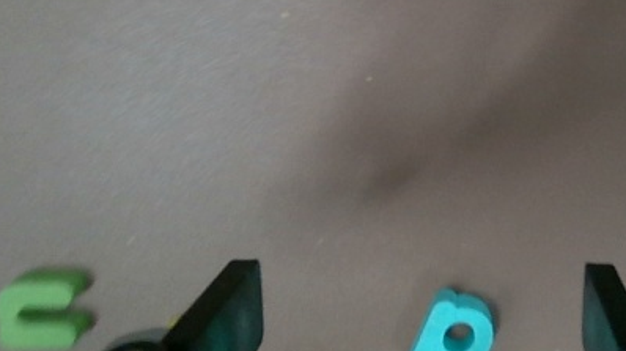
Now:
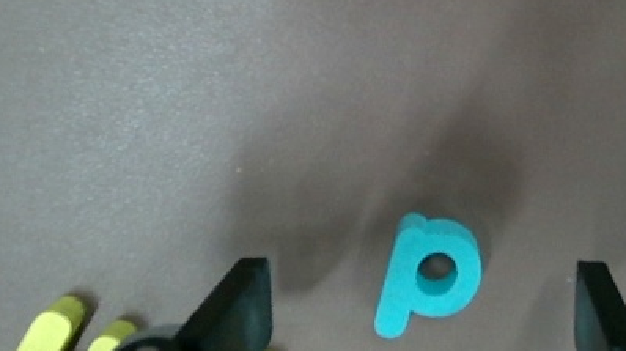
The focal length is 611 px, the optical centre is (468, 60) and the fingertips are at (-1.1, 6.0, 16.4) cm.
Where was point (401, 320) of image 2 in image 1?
out of view
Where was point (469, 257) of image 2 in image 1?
[485, 328]
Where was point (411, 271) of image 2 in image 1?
[439, 333]
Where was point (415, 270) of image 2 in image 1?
[443, 332]
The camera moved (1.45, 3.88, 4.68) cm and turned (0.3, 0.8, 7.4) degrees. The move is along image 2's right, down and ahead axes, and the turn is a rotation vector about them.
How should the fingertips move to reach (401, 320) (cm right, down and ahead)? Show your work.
Same point in image 1: out of view, so can't triangulate
Depth ≈ 15.8 cm
Right of the camera = (x - centre x) · depth / focal length = (401 - 468) · 15.8 / 611 = -1.7 cm
Down from the camera = (y - centre y) · depth / focal length = (320 - 60) · 15.8 / 611 = 6.7 cm
Offset = (right, down, depth) - fingertips = (-1.7, 6.7, 15.8) - (-1.1, 6.0, 16.4) = (-0.6, 0.7, -0.6) cm
Between the fingers? yes
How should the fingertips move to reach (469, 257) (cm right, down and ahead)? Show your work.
Same point in image 1: (485, 328)
Lens distortion: small
Without the rotation = (485, 328) rotated by (-0.3, -0.8, -7.4) degrees = (511, 328)
Disparity in y = 328 - 257 = 71 px
Pixels from centre = 328 - 60 = 268 px
Depth = (focal length · move down - pixels from centre · move ahead) / disparity = (611 · 3.88 - 268 · 4.68) / 71 = (2370.68 - 1254.24) / 71 = 1116.44 / 71 = 15.7 cm
Right of the camera = (x - centre x) · depth / focal length = (469 - 468) · 15.7 / 611 = 0.0 cm
Down from the camera = (y - centre y) · depth / focal length = (257 - 60) · 15.7 / 611 = 5.1 cm
Offset = (right, down, depth) - fingertips = (0.0, 5.1, 15.7) - (-1.1, 6.0, 16.4) = (1.1, -0.9, -0.7) cm
Between the fingers? yes
